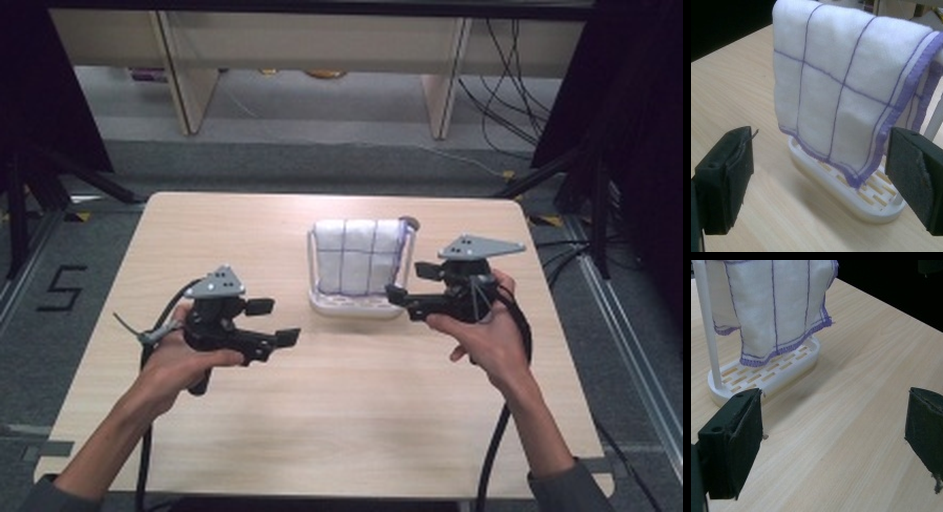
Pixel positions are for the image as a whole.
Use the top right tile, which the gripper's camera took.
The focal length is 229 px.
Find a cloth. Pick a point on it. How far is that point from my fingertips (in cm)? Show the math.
Where the fingertips would meet: pixel (816, 139), depth ≈ 11.2 cm
Cloth: pixel (839, 89), depth ≈ 16.9 cm
Forward = object depth - fingertip depth = 16.9 - 11.2 = 5.7 cm
Right of the fingertips ≈ 2.1 cm
Down from the fingertips ≈ -3.3 cm
Distance = sqrt(forward^2 + right^2 + down^2) = sqrt(5.7^2 + 2.1^2 + (-3.3)^2) = 6.9 cm
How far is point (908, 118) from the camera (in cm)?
18.0
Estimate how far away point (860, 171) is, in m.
0.196
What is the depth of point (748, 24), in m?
1.210
